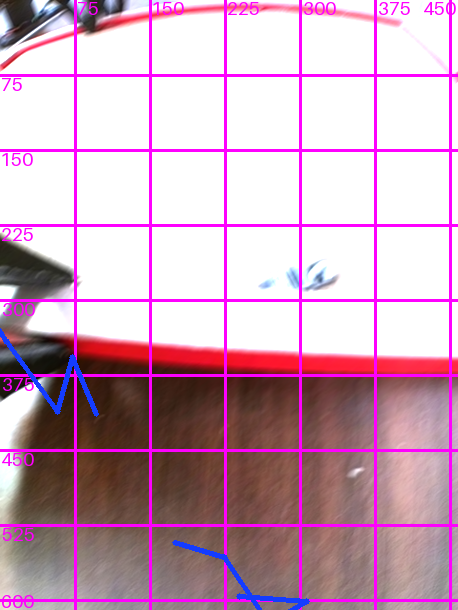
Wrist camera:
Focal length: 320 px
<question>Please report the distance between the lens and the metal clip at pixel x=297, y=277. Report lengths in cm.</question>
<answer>roughly 9.0 cm</answer>
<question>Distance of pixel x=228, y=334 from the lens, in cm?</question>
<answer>roughly 7.3 cm</answer>
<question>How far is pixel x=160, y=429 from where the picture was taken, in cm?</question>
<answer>roughly 8.5 cm</answer>
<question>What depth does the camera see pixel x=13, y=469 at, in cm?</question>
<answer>roughly 8.0 cm</answer>
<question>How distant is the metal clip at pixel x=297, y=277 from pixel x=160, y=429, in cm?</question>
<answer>roughly 5.7 cm</answer>
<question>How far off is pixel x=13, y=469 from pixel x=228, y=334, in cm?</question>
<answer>roughly 8.4 cm</answer>
